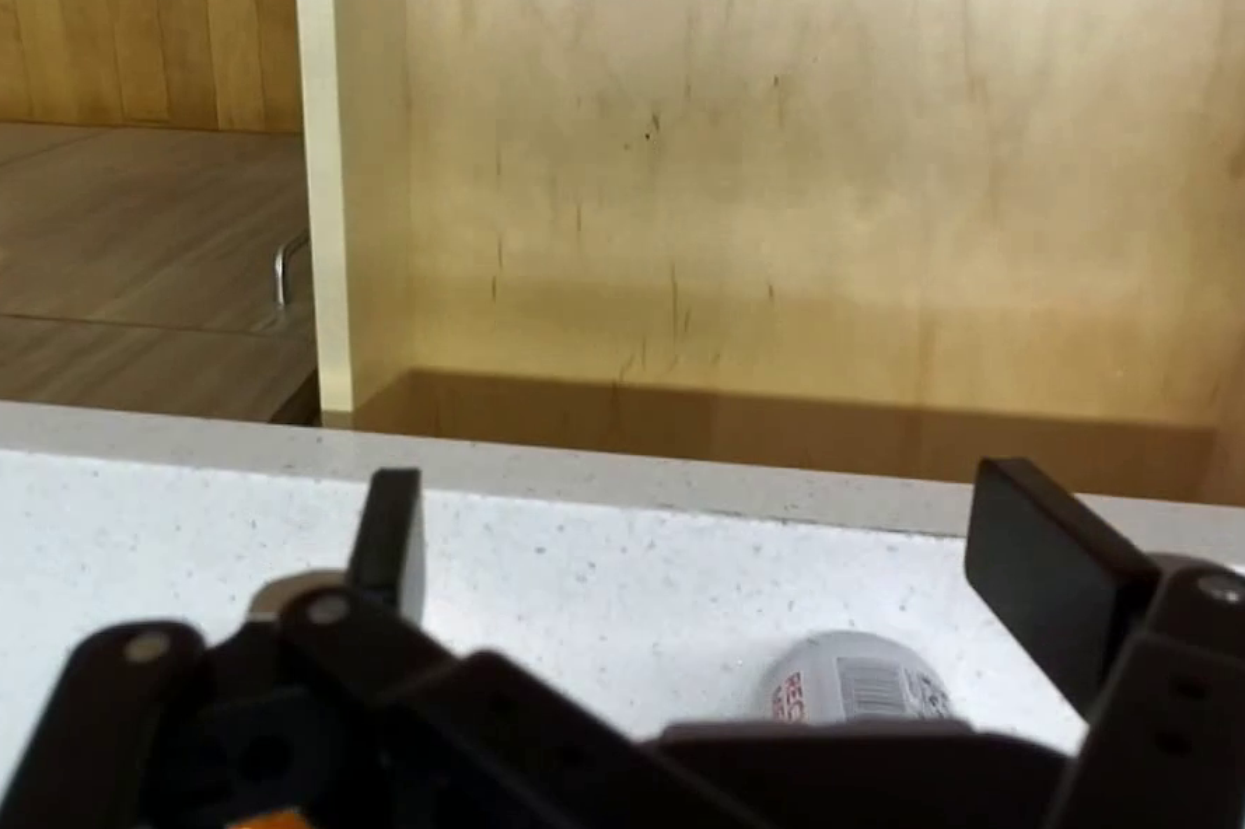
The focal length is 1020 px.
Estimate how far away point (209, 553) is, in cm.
34.3
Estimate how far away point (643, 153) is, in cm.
42.0
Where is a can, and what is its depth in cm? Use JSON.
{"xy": [847, 677], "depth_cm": 29.3}
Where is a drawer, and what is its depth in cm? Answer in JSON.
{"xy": [188, 373], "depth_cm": 48.2}
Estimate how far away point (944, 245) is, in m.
0.414
